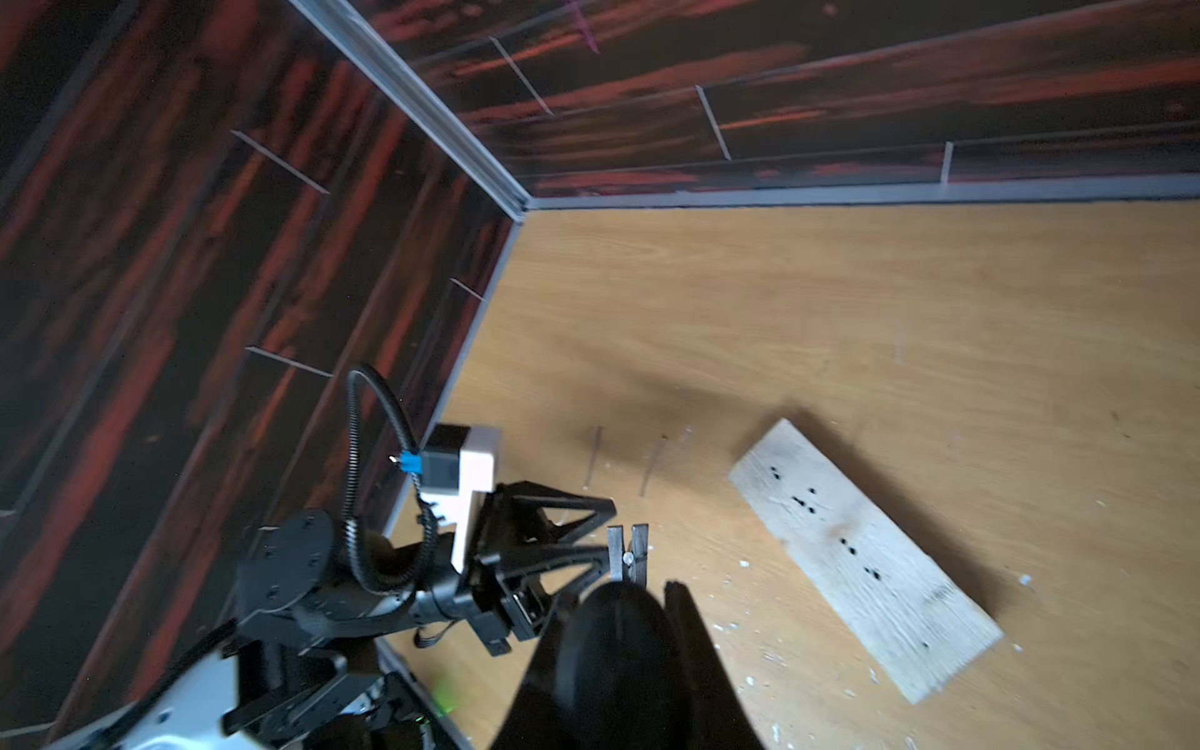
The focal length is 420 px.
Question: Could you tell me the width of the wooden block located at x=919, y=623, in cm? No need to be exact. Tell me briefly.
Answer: Edge to edge, the wooden block located at x=919, y=623 spans 8 cm.

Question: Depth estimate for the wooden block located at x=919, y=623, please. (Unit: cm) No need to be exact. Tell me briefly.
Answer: Measured from the camera, the wooden block located at x=919, y=623 is 31 cm away.

